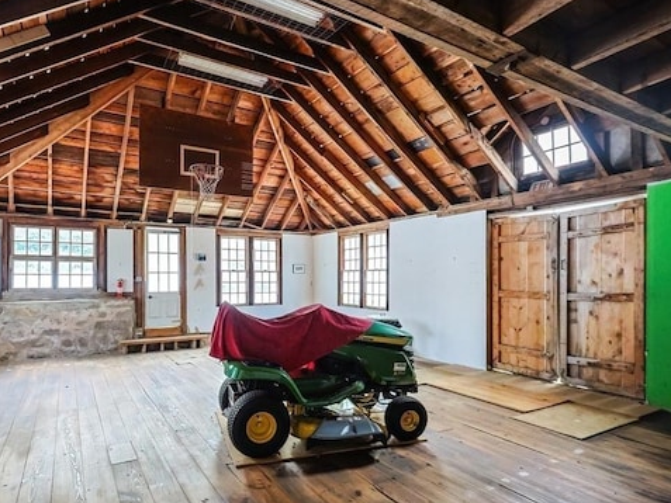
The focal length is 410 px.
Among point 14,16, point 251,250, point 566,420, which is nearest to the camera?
point 14,16

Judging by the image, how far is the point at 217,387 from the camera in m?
5.26

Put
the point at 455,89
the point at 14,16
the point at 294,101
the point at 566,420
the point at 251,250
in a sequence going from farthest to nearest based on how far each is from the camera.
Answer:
1. the point at 251,250
2. the point at 294,101
3. the point at 455,89
4. the point at 566,420
5. the point at 14,16

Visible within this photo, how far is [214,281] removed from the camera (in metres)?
9.07

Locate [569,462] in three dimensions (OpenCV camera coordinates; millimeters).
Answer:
(1772, 1634, 3339)

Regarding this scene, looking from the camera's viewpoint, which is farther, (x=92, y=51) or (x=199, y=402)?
(x=199, y=402)

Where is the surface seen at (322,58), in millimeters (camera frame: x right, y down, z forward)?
(-198, -2542, 5536)

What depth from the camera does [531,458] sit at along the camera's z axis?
3.39m

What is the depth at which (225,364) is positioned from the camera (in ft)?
11.1

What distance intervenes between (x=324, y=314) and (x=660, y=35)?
311cm

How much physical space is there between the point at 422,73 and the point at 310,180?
4138mm

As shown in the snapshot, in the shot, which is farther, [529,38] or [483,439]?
[483,439]

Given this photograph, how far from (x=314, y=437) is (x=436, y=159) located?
4.66 meters

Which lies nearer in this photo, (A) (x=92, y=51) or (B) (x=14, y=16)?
(B) (x=14, y=16)

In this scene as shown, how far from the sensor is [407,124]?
616 cm

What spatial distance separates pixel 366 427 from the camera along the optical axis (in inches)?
136

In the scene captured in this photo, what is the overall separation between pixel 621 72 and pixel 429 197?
13.4 ft

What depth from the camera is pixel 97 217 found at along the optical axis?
779 cm

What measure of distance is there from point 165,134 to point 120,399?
3.74 metres

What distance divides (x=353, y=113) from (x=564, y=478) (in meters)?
5.18

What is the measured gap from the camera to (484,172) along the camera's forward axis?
21.7 feet

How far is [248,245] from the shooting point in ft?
31.8

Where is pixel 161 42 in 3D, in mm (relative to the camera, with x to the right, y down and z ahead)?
(-2005, -2382, 4588)
